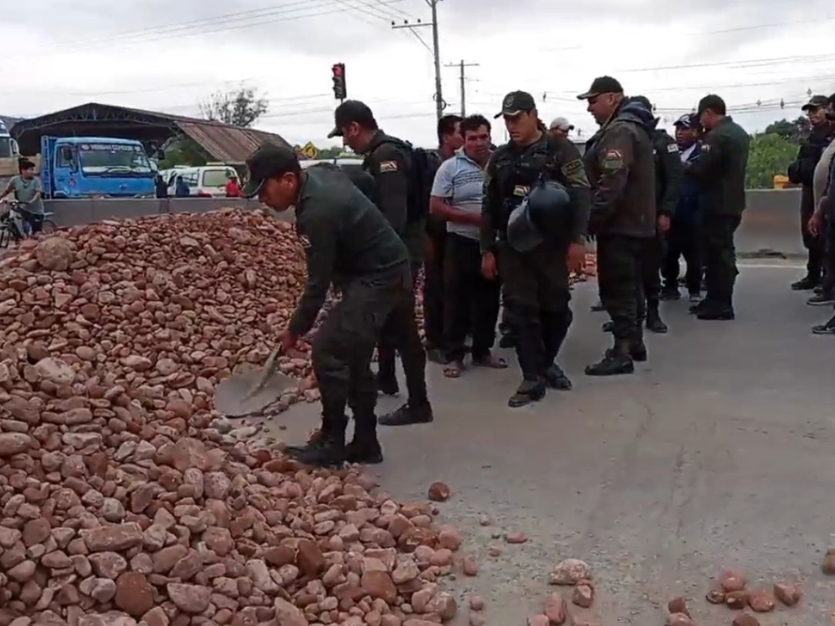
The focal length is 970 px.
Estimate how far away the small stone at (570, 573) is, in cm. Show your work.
Edge pixels: (549, 573), (591, 573)
True size: about 15.1 cm
Size in the image = 591 - 549 = 42 px
Distance = focal length * true size / size in the image = 970 * 15.1 / 42 = 348.7 cm
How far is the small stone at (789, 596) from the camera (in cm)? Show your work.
Edge pixels: (773, 593), (801, 593)
True size: about 9.4 cm
Size in the image = 801 - 773 = 28 px
Distance = focal length * true size / size in the image = 970 * 9.4 / 28 = 325.6 cm
